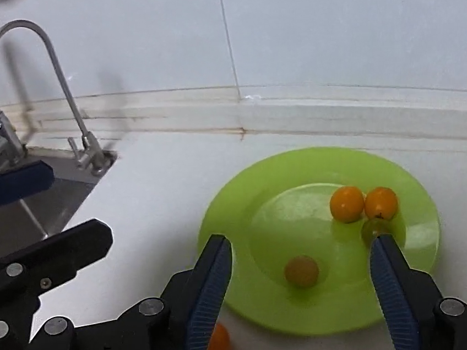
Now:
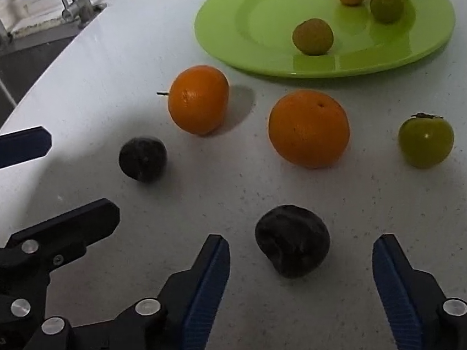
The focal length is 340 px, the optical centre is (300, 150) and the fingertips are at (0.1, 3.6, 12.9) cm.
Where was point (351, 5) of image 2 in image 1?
[344, 222]
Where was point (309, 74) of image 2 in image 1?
[296, 333]
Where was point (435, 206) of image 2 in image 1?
out of view
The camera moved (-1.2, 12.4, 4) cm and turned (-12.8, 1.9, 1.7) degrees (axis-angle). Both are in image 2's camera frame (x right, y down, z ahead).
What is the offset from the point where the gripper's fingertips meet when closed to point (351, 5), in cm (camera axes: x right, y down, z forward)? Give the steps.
Same point in image 1: (344, 222)
Lens distortion: too large to triangulate
Depth ≈ 28.1 cm
Right of the camera ≈ 4.5 cm
Down from the camera ≈ -12.9 cm
Offset = (right, down, depth) - fingertips = (4.5, -12.9, 28.1) - (0.1, 3.6, 12.9) = (4.4, -16.5, 15.2) cm
If I closed now, would that point be between the fingertips? no
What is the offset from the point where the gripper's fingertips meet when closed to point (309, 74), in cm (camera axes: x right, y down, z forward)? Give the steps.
Same point in image 1: (296, 333)
Lens distortion: too large to triangulate
Depth ≈ 20.0 cm
Right of the camera = (x - centre x) · depth / focal length = (309 - 300) · 20.0 / 340 = 0.5 cm
Down from the camera = (y - centre y) · depth / focal length = (74 - 150) · 20.0 / 340 = -4.5 cm
Offset = (right, down, depth) - fingertips = (0.5, -4.5, 20.0) - (0.1, 3.6, 12.9) = (0.4, -8.1, 7.1) cm
If I closed now, would that point be between the fingertips? no
